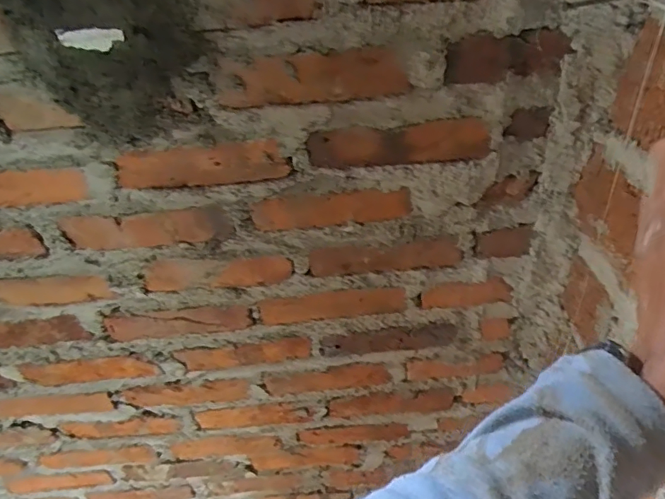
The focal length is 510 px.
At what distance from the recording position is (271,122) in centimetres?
54.0

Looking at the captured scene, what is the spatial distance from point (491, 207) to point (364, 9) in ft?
0.935

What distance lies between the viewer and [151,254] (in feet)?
2.148

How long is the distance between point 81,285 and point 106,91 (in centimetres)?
28.2

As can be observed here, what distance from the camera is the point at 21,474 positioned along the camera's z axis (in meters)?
0.969

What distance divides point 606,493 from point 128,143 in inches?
20.40

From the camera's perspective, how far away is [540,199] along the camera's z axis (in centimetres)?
61.0

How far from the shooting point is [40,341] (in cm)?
73.7

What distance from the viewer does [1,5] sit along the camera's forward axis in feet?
1.552

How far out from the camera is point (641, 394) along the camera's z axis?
216 mm

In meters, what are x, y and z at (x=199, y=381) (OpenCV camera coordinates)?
(-0.210, 0.208, 0.810)

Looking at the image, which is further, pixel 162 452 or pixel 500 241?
pixel 162 452

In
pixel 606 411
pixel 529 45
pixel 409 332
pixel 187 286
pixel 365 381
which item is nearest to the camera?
pixel 606 411

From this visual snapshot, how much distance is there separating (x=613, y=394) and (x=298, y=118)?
1.347ft

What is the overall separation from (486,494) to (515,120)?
44.3 cm

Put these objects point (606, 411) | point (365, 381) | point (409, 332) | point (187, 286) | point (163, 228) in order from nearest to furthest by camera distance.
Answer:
point (606, 411) < point (163, 228) < point (187, 286) < point (409, 332) < point (365, 381)

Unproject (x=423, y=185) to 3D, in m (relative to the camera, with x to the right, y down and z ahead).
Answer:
(0.107, -0.076, 0.597)

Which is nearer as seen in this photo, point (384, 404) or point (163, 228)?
point (163, 228)

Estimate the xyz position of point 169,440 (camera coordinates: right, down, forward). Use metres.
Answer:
(-0.289, 0.339, 0.914)

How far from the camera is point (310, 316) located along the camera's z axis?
0.726 metres

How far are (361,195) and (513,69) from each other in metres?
0.215

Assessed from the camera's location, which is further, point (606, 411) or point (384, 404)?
point (384, 404)

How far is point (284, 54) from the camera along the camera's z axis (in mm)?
498
